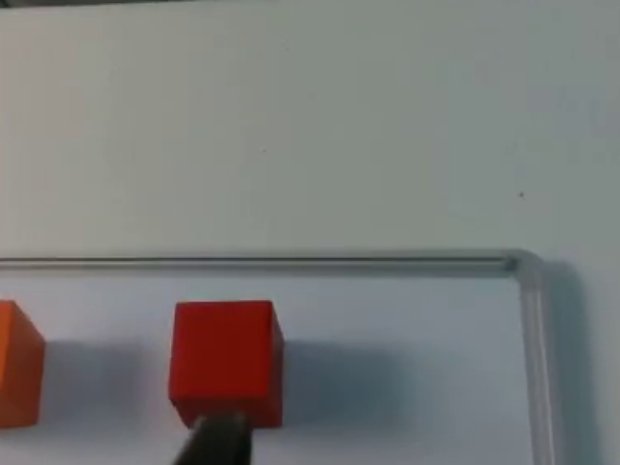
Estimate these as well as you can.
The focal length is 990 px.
Find the distance between the red cube near x=225, y=358 and the camera. In centimetres, please.
47.4 centimeters

Not the pixel distance, the real one: how far is the red cube near x=225, y=358 from the surface at x=150, y=359 (centimetres)?
7.9 centimeters

What's the distance to the surface at x=586, y=301 from the camera position (centimetres)?
53.2 centimeters

